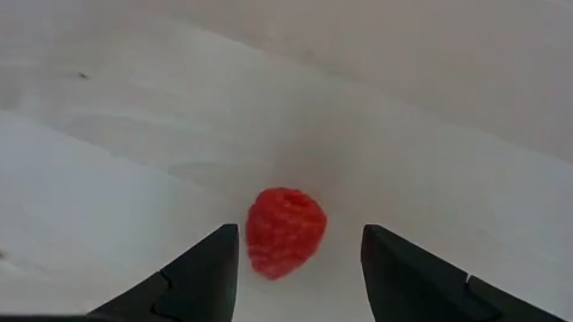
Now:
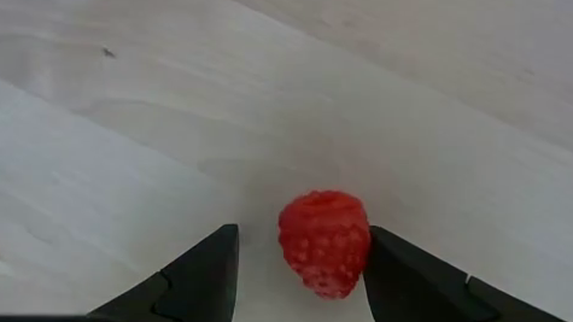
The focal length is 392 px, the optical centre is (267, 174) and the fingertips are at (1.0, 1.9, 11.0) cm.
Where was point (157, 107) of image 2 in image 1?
[131, 122]
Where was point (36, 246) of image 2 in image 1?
[37, 247]
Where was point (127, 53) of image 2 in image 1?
[103, 76]
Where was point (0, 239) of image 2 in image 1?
[6, 243]
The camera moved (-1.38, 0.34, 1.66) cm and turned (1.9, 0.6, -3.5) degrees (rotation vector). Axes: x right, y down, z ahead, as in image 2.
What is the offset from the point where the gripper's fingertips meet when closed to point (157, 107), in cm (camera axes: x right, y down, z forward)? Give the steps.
Match in image 1: (131, 122)
Lens distortion: small
Corrected for the turn = (131, 122) rotated by (-1.9, -0.6, 3.5) degrees = (130, 127)
Disparity in x = 130 - 157 = -27 px
Pixels from centre = 130 - 267 = -137 px
Depth = (focal length * move right - pixels from centre * move ahead) / disparity = (392 * (-1.38) - (-137) * 1.66) / (-27) = (-540.96 - (-227.42)) / (-27) = -313.54 / (-27) = 11.6 cm
Right of the camera = (x - centre x) * depth / focal length = (157 - 267) * 11.6 / 392 = -3.3 cm
Down from the camera = (y - centre y) * depth / focal length = (107 - 174) * 11.6 / 392 = -2.0 cm
From the fingertips = (right, down, depth) - fingertips = (-3.3, -2.0, 11.6) - (1.0, 1.9, 11.0) = (-4.3, -3.9, 0.6) cm
Between the fingers? no
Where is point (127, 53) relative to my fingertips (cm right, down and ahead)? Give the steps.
Match in image 1: (103, 76)
Lens distortion: small
Corrected for the turn = (103, 76) rotated by (-1.9, -0.6, 3.5) degrees = (105, 79)
Disparity in y = 79 - 53 = 26 px
Pixels from centre = 79 - 174 = -95 px
Depth = (focal length * move down - pixels from centre * move ahead) / disparity = (392 * 0.34 - (-95) * 1.66) / 26 = (133.28 - (-157.7)) / 26 = 290.98 / 26 = 11.2 cm
Right of the camera = (x - centre x) * depth / focal length = (127 - 267) * 11.2 / 392 = -4.0 cm
Down from the camera = (y - centre y) * depth / focal length = (53 - 174) * 11.2 / 392 = -3.5 cm
From the fingertips = (right, down, depth) - fingertips = (-4.0, -3.5, 11.2) - (1.0, 1.9, 11.0) = (-5.0, -5.4, 0.2) cm
Between the fingers? no
